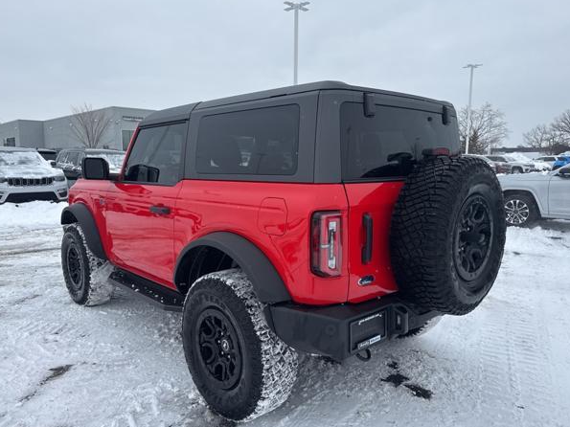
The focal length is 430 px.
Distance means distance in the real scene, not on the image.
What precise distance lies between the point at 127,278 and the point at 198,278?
133cm

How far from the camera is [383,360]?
339 cm

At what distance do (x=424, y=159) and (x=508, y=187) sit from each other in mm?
6990

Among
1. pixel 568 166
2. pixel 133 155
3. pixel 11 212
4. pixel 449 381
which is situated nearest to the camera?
pixel 449 381

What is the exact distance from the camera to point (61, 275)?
5.73 metres

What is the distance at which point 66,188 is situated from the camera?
461 inches

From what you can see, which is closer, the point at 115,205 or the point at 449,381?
the point at 449,381

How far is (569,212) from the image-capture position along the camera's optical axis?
26.3 feet

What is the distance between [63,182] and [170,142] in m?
9.74

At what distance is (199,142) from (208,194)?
49cm

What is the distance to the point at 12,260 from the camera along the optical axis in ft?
21.1

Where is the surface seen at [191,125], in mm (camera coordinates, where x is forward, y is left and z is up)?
(3186, 697, 650)

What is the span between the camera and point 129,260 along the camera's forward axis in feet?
12.6

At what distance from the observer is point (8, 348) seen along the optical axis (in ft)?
11.6

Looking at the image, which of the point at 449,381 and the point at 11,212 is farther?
the point at 11,212

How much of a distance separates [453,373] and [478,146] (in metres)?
51.7

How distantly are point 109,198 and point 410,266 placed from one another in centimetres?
287

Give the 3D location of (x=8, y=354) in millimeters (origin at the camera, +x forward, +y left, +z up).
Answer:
(3430, 2230, -1138)

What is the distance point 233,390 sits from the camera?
2526 millimetres

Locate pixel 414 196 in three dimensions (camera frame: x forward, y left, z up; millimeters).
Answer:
(2363, -712, 92)

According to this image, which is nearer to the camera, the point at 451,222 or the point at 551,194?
the point at 451,222

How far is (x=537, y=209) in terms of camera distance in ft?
27.9

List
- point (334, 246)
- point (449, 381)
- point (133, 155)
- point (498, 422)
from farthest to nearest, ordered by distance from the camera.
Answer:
point (133, 155)
point (449, 381)
point (498, 422)
point (334, 246)
